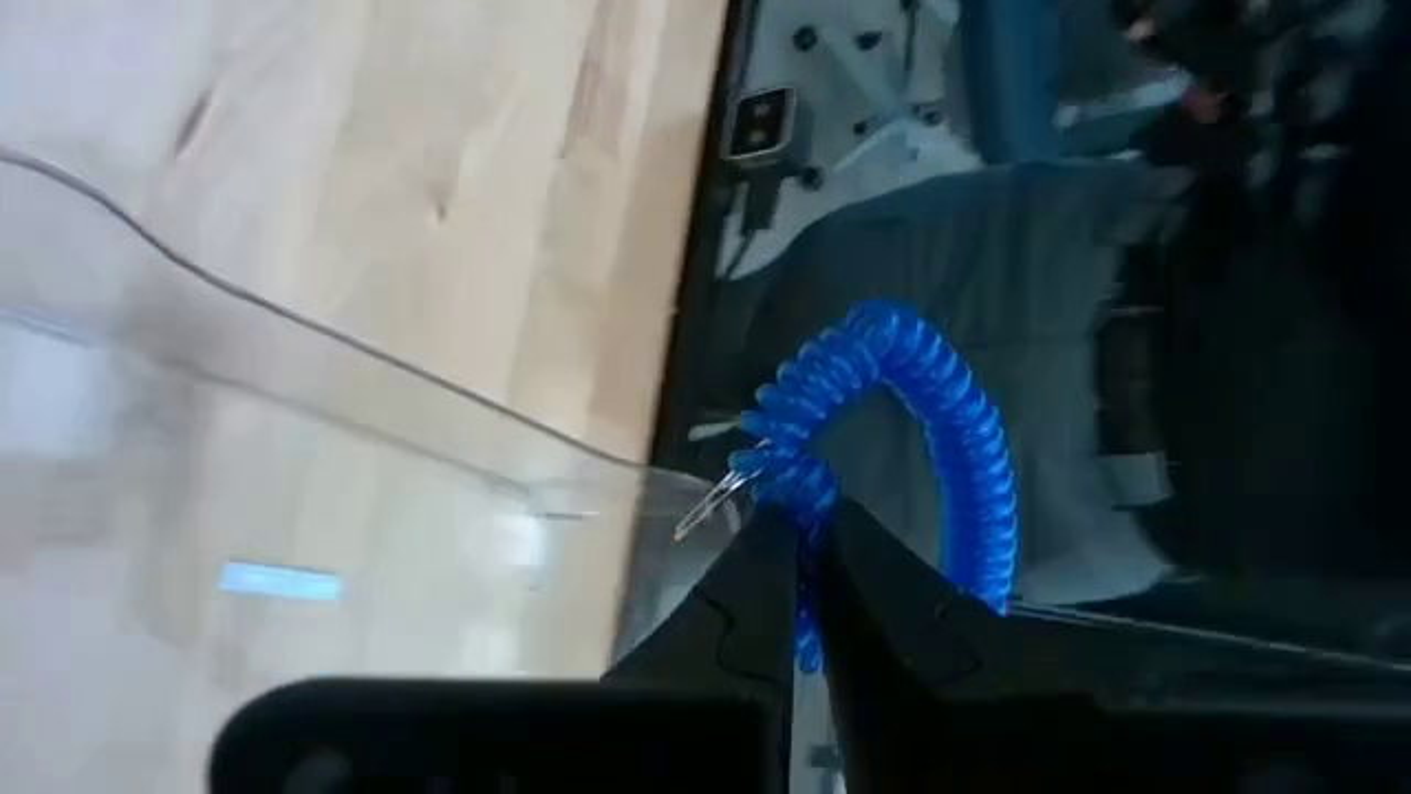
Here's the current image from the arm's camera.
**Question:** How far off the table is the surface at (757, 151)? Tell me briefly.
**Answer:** Its height is 1.6 inches.

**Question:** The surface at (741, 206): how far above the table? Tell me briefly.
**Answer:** Its height is 0.9 inches.

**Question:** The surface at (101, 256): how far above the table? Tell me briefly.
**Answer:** It's 0.0 inches up.

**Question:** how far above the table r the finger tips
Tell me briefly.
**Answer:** The tips are 8.6 inches up.

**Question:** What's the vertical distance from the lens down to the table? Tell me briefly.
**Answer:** It's 11.1 inches up.

